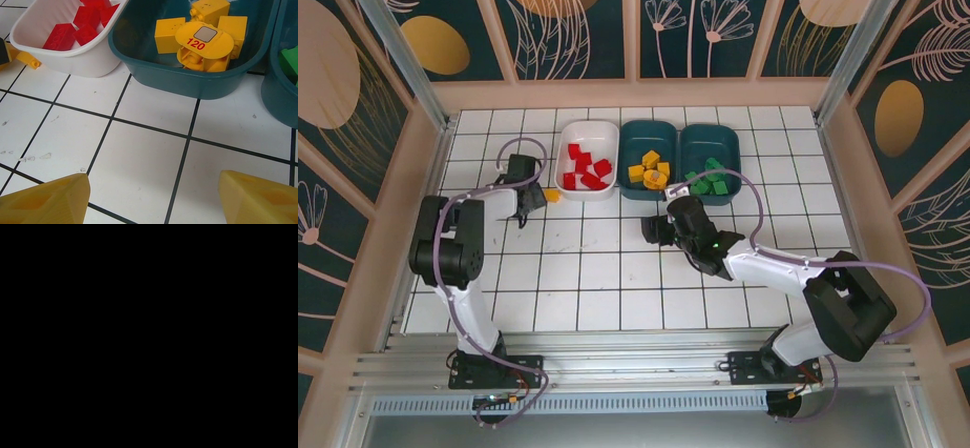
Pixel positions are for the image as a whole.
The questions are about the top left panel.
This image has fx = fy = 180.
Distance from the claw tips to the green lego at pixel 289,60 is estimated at 21 centimeters.
